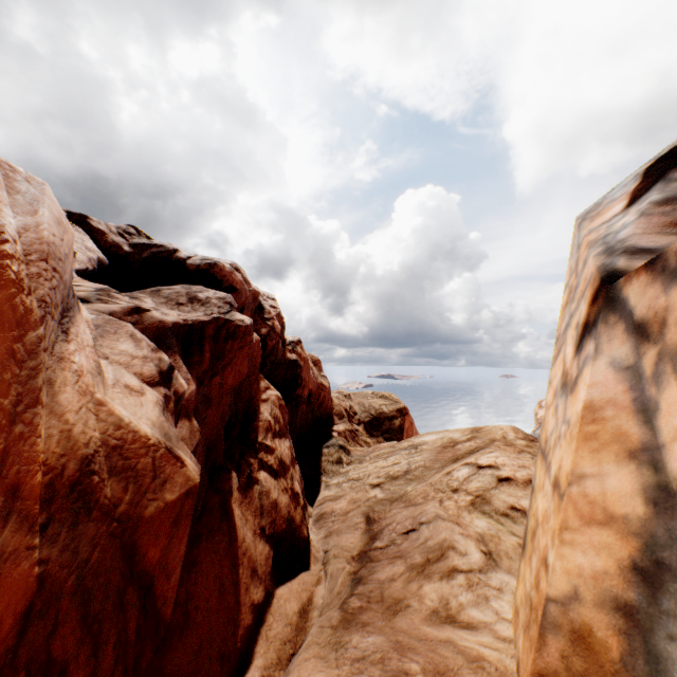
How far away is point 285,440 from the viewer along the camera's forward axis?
1338cm

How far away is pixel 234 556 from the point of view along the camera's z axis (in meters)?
7.55

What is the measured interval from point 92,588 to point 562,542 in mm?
4254

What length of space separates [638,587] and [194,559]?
6.89 metres

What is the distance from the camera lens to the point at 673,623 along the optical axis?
2.55 m

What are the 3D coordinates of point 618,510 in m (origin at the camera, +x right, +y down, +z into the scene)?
(2.69, 1.65, 3.26)

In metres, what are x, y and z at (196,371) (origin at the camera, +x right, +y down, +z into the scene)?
(-3.72, 0.87, 8.84)

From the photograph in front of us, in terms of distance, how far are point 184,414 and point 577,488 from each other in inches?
258

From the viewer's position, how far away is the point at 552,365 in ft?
23.7

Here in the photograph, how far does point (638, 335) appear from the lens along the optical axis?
12.1 ft

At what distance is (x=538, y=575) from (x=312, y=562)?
758 cm

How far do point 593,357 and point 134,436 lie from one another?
5094 mm

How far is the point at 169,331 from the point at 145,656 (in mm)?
6582

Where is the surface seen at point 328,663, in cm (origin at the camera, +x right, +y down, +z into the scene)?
(-17, 560, 583)

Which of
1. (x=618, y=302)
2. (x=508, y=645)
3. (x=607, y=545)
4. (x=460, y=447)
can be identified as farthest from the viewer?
(x=460, y=447)

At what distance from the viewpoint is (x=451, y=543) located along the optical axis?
779 cm

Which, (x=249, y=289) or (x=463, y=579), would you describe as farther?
(x=249, y=289)

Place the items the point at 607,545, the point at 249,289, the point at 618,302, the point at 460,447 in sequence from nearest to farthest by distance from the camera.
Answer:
1. the point at 607,545
2. the point at 618,302
3. the point at 460,447
4. the point at 249,289

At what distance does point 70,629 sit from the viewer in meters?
1.62

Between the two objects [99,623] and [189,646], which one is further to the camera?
[189,646]

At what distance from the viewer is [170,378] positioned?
471cm

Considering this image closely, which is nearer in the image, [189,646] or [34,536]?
[34,536]

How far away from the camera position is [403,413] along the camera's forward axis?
28125 mm
